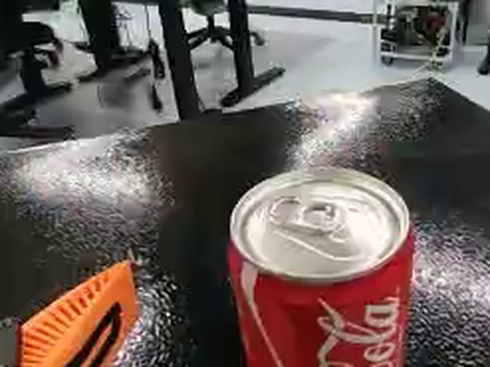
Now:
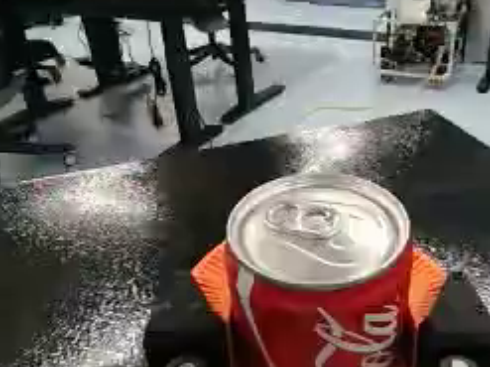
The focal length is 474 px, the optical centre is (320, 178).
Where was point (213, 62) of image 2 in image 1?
[212, 46]
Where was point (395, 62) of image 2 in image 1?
[396, 44]
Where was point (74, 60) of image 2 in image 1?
[72, 44]
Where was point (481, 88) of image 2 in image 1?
[482, 70]
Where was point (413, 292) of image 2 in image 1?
moved
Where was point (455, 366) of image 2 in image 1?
moved
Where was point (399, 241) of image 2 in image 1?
moved
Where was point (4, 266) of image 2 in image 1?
out of view
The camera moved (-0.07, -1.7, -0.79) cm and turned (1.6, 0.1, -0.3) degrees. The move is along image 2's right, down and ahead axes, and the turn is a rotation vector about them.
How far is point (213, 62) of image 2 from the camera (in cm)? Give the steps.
Match in image 1: (212, 46)
Lens distortion: small
Corrected for the turn = (212, 46) rotated by (-1.6, -0.1, 0.3) degrees = (213, 60)
Parallax in y = 60 - 62 = -2 px, too small to triangulate
Estimated depth ≈ 342.5 cm
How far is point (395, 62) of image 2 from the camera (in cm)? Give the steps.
Match in image 1: (396, 44)
Lens distortion: small
Corrected for the turn = (396, 44) rotated by (-1.6, -0.1, 0.3) degrees = (395, 59)
Parallax in y = 59 - 62 = -3 px, too small to triangulate
Estimated depth ≈ 292.4 cm
